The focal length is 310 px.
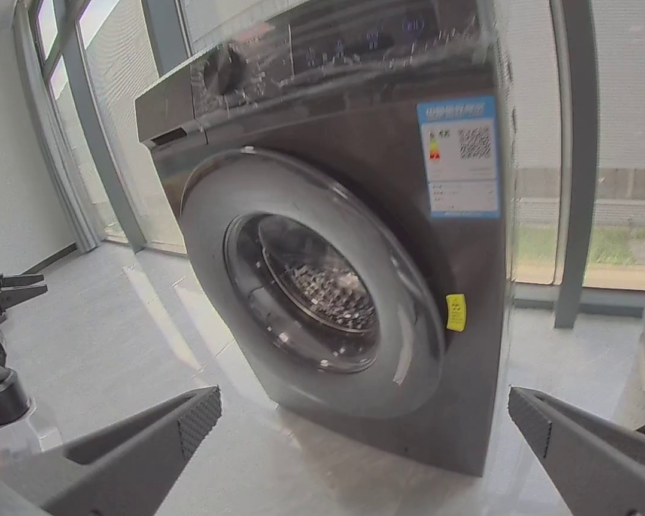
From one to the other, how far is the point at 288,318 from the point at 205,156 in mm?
338

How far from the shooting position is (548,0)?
0.477 metres

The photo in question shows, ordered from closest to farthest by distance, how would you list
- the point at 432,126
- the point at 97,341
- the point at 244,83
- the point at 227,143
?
the point at 432,126, the point at 244,83, the point at 227,143, the point at 97,341

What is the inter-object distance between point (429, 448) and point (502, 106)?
596 millimetres

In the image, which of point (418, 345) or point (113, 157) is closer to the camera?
point (418, 345)

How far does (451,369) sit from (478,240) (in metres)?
0.201

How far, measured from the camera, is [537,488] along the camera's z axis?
456mm

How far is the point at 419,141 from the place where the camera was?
0.256m

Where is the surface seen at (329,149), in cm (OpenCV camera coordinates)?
(0.6, -11.2, 31.2)

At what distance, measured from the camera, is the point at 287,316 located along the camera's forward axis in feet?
2.018

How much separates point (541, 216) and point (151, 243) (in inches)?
102.14

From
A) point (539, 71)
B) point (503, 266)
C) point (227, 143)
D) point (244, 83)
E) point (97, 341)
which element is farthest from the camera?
point (97, 341)

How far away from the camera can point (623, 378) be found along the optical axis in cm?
55.2

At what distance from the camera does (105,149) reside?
213.4 cm

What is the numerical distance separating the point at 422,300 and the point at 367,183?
0.426 ft

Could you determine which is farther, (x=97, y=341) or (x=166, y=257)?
(x=166, y=257)

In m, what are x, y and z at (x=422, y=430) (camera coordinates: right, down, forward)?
(0.173, 0.315, 0.505)

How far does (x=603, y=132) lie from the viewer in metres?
0.572

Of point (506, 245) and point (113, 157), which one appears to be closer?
point (506, 245)

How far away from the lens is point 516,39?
57.5 cm

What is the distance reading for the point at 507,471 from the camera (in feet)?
1.689

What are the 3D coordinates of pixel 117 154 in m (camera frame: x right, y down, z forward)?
(-1.565, -0.751, 2.063)

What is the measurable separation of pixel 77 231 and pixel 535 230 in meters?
3.832
